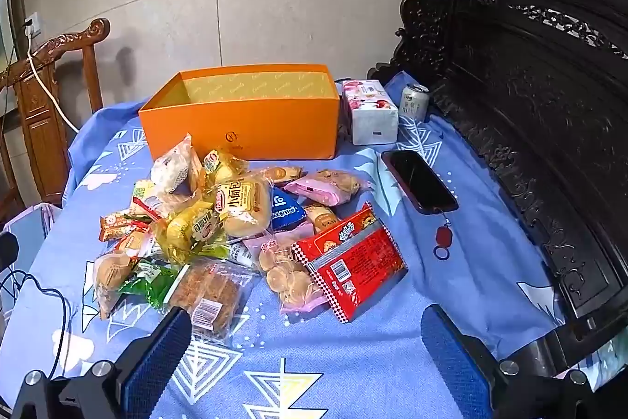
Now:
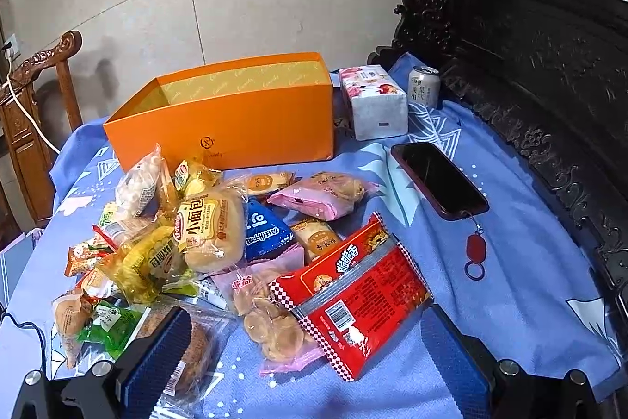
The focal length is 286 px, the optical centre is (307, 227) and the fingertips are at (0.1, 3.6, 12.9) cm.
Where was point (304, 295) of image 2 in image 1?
[316, 254]
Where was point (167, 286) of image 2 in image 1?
[203, 248]
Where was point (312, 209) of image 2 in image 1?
[320, 196]
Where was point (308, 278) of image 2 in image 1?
[319, 242]
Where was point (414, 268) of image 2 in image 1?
[394, 244]
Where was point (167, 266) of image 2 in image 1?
[206, 231]
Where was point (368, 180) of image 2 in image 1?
[362, 178]
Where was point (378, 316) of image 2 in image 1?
[367, 274]
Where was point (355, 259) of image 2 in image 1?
[352, 232]
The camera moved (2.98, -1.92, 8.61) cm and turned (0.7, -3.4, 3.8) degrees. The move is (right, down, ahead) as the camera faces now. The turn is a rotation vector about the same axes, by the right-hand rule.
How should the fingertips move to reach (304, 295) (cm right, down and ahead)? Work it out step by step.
In image 1: (316, 254)
Lens distortion: small
With the camera's turn undone = (316, 254) rotated by (-0.7, 3.4, -3.8) degrees = (335, 256)
Shift in y = 256 − 295 = -39 px
Pixels from centre = 256 − 227 = 29 px
Depth = (focal length × move down − pixels from centre × move ahead) / shift = (286 × (-1.92) − 29 × 8.61) / (-39) = (-549.12 − 249.69) / (-39) = -798.81 / (-39) = 20.5 cm
Right of the camera = (x − centre x) × depth / focal length = (304 − 307) × 20.5 / 286 = -0.2 cm
Down from the camera = (y − centre y) × depth / focal length = (295 − 227) × 20.5 / 286 = 4.9 cm
From the fingertips = (right, down, depth) − fingertips = (-0.2, 4.9, 20.5) − (0.1, 3.6, 12.9) = (-0.3, 1.3, 7.6) cm
Would the fingertips close on that exact spot? no
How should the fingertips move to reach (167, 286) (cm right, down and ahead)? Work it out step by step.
In image 1: (203, 248)
Lens distortion: too large to triangulate
Estimated depth ≈ 24.0 cm
Right of the camera ≈ -13.1 cm
Down from the camera ≈ 5.5 cm
From the fingertips = (right, down, depth) − fingertips = (-13.1, 5.5, 24.0) − (0.1, 3.6, 12.9) = (-13.2, 1.9, 11.1) cm
Would the fingertips close on that exact spot? no
